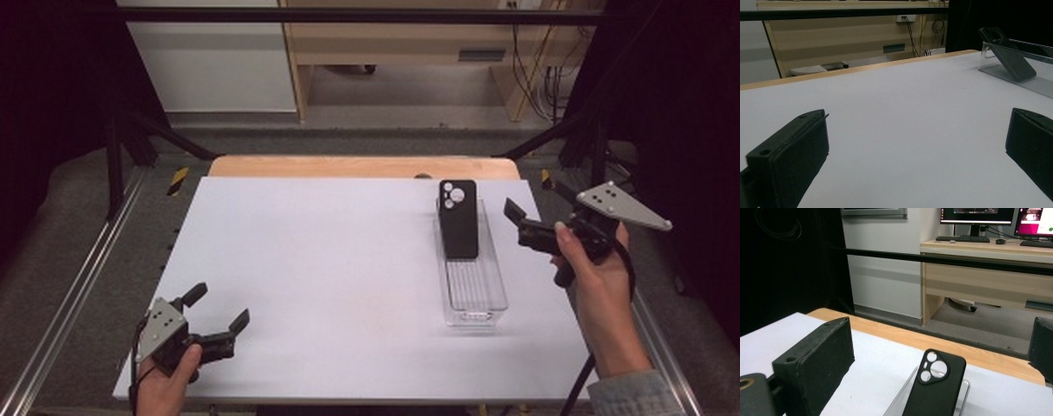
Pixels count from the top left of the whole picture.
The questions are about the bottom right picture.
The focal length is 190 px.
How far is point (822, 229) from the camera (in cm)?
140.8
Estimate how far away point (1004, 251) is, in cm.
123.5
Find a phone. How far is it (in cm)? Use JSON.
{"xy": [936, 387], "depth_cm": 30.9}
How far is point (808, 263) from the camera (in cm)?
149.8
